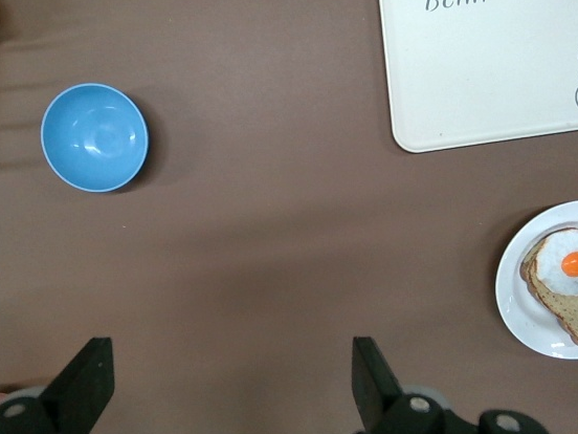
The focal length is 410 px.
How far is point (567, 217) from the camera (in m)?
0.522
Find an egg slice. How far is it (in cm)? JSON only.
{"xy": [564, 255], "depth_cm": 52.3}
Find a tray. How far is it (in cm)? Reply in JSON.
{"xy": [485, 15], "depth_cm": 51.7}
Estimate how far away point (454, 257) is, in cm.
56.4
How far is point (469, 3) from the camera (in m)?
0.516
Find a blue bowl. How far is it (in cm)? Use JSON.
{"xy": [94, 139], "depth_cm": 55.2}
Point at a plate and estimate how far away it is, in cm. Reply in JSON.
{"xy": [530, 321], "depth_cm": 55.6}
